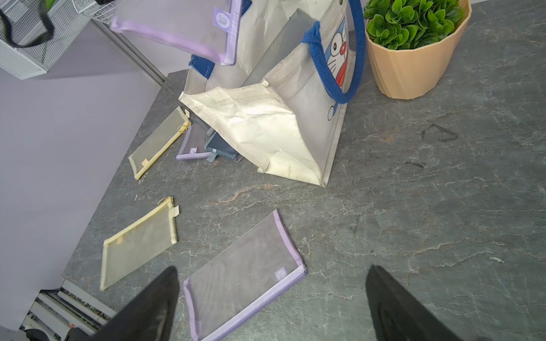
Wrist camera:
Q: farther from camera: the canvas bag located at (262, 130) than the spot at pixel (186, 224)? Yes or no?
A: no
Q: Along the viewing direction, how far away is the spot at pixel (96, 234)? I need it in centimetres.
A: ~60.9 cm
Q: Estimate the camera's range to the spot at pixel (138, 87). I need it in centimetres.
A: ~77.2 cm
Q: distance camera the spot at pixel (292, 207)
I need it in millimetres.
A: ~409 mm
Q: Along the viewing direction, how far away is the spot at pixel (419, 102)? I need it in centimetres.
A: ~39.0 cm
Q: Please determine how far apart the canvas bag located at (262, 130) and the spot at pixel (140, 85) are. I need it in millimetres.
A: ~686 mm
